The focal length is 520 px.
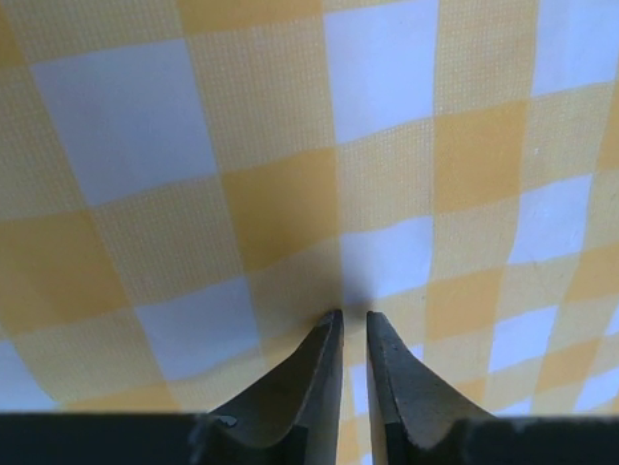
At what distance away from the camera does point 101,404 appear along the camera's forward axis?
13.4 centimetres

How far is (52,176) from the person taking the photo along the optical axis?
10.0cm

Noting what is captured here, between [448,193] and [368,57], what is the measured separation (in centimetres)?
4.2

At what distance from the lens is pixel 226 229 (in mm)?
117

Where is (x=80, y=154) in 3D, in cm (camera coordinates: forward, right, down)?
(9.9, -4.1, -1.4)

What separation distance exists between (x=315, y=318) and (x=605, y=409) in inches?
6.98

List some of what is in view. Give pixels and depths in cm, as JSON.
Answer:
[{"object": "cloth", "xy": [383, 67], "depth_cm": 10.6}]

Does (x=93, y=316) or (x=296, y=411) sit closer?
(x=296, y=411)

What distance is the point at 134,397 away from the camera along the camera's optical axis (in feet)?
0.45

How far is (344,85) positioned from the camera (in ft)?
0.35

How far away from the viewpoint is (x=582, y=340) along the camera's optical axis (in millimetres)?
190

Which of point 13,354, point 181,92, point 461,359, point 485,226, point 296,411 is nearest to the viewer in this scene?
point 296,411

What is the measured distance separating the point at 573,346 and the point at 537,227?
0.07 metres

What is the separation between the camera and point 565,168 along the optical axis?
0.14 metres

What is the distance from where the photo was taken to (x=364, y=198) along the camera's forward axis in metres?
0.12

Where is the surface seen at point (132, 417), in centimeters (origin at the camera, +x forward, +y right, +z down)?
(3.4, -1.1, 1.2)

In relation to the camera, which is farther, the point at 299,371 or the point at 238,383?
the point at 238,383

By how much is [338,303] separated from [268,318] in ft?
0.06
